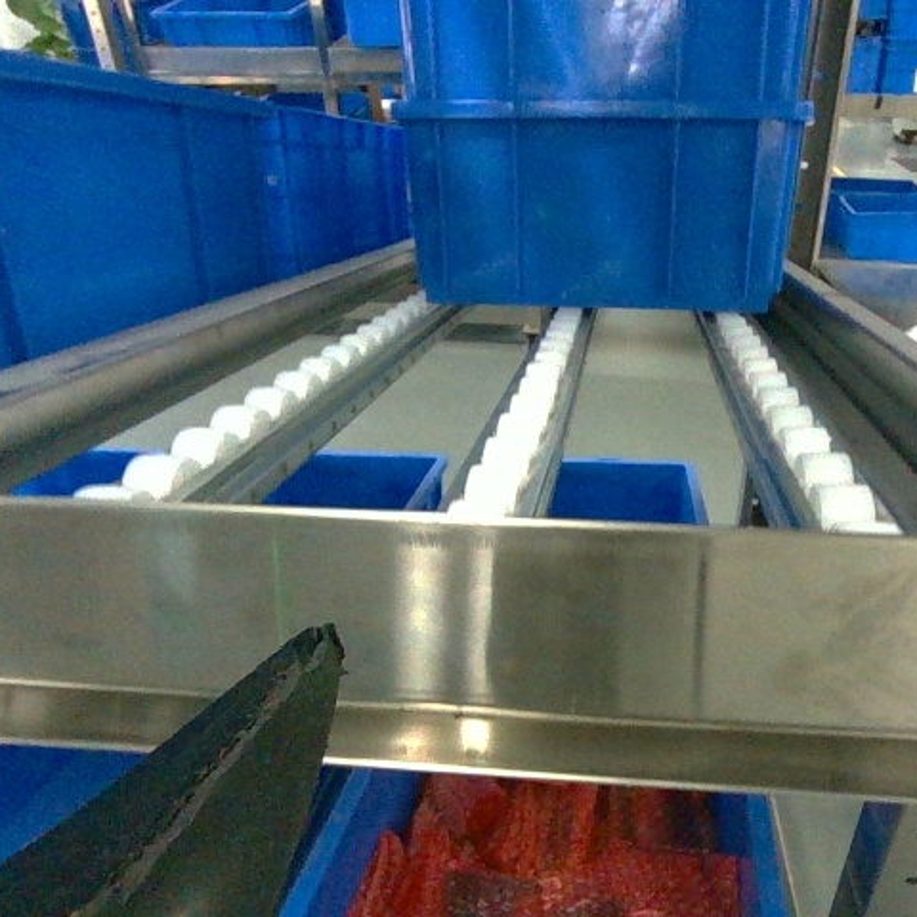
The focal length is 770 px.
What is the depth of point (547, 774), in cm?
26.1
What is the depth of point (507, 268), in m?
0.68
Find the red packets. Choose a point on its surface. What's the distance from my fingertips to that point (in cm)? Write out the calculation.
Where the fingertips would meet: at (640, 648), depth ≈ 10.1 cm
Red packets: at (541, 860), depth ≈ 66.0 cm
Ahead = object depth - fingertip depth = 66.0 - 10.1 = 55.9 cm
Right of the fingertips ≈ -3.5 cm
Down from the fingertips ≈ 31.0 cm
Total distance = √(ahead² + right² + down²) = √(55.9² + (-3.5)² + 31.0²) = 64.0 cm
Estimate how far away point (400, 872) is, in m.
0.62
